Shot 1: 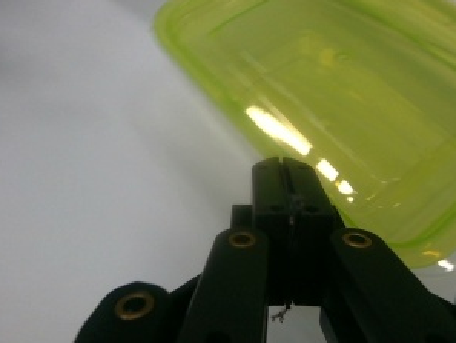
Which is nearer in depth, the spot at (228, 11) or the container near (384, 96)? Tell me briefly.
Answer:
Going with the container near (384, 96).
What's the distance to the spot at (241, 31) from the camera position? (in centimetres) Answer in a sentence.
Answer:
It's about 21.3cm away.
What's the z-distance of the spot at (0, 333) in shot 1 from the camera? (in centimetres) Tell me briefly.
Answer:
14.3cm or so.
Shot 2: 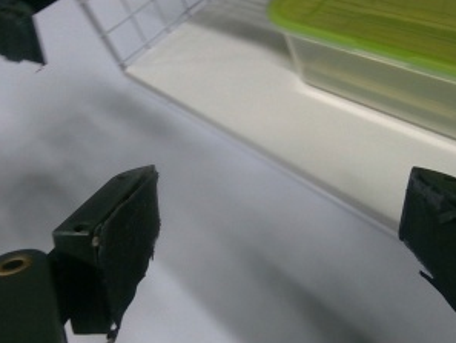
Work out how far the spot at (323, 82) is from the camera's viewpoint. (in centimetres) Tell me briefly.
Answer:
Close to 20.1cm.
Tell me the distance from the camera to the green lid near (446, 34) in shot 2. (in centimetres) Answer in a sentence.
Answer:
The camera is 20.9cm from the green lid near (446, 34) in shot 2.
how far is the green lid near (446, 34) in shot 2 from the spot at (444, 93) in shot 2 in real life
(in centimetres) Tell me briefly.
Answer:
9.6cm or so.
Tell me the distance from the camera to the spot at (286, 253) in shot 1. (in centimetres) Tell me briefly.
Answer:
About 7.8cm.
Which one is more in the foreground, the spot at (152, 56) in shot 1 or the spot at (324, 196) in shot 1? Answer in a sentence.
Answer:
Pretty sure it's the spot at (324, 196) in shot 1.
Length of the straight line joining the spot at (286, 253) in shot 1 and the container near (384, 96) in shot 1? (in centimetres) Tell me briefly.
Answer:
approx 13.6cm
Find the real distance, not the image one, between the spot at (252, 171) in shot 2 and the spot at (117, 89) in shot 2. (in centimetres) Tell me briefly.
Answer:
roughly 15.4cm
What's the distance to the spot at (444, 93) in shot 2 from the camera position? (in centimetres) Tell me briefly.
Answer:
Looks like 14.4cm.
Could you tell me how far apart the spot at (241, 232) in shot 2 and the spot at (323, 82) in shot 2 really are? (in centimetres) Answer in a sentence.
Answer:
They're about 10.3cm apart.
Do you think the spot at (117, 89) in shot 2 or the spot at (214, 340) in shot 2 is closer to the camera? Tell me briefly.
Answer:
Closer: the spot at (214, 340) in shot 2
